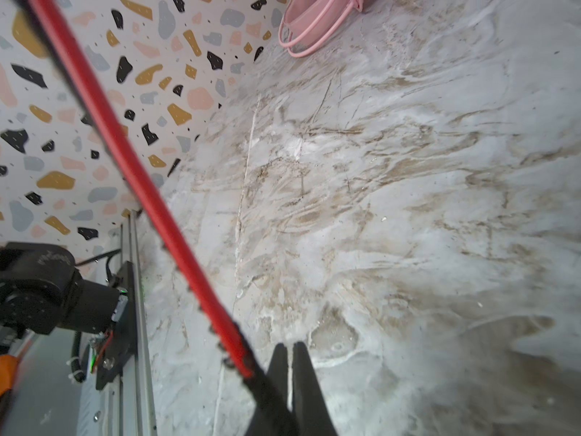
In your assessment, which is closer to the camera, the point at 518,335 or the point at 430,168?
the point at 518,335

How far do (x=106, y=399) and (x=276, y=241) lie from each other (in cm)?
28.0

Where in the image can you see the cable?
(143, 189)

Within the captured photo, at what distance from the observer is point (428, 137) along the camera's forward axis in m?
0.196

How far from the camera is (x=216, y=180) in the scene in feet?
1.313

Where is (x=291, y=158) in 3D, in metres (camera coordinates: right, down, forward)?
(0.001, -0.067, 0.298)

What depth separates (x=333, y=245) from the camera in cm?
20.3

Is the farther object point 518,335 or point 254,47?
point 254,47

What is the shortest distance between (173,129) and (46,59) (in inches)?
9.40

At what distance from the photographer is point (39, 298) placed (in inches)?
11.13

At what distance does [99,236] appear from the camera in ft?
2.006

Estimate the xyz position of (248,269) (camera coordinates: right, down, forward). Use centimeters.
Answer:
(-4.4, 5.0, 25.4)

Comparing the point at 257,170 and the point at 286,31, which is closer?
the point at 257,170

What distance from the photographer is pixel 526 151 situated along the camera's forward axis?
0.149m

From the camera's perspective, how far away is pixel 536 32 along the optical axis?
181 mm

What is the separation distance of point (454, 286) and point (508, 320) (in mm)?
26

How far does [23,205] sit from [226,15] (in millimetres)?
596

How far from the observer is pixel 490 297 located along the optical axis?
12.9cm
